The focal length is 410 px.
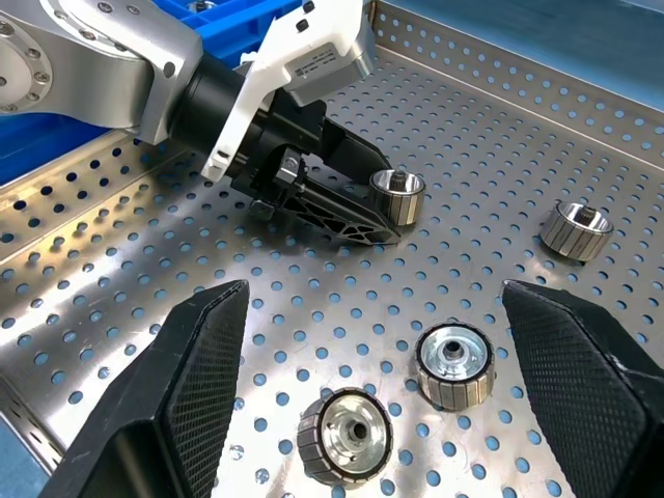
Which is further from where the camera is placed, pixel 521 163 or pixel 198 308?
pixel 521 163

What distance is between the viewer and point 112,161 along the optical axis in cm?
25.2

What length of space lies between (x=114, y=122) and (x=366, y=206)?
0.136m

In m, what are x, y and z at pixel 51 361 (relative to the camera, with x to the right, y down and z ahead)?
(-0.135, 0.055, 0.197)

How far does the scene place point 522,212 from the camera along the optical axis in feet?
0.909

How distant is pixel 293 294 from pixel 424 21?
293mm

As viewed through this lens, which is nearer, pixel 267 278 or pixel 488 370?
pixel 488 370

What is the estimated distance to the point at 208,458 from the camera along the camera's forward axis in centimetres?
7.2

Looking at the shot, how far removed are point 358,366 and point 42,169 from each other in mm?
200

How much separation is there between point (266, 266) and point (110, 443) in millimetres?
187

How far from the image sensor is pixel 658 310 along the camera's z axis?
0.777 ft

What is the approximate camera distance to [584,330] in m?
0.071

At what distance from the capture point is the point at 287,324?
219 mm

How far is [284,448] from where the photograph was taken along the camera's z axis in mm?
183

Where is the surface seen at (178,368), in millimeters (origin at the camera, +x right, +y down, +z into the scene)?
(-23, 19, 64)

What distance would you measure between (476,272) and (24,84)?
0.243m

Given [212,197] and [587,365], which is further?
[212,197]

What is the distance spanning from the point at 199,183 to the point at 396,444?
0.656ft

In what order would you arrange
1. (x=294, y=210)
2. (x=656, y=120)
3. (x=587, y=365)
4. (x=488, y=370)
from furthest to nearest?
1. (x=656, y=120)
2. (x=294, y=210)
3. (x=488, y=370)
4. (x=587, y=365)

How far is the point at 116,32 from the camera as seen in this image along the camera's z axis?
168 millimetres

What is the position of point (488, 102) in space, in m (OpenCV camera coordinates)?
(0.142, -0.129, 0.354)

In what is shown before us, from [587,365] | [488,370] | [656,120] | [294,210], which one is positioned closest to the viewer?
[587,365]

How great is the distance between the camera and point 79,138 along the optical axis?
0.250 m
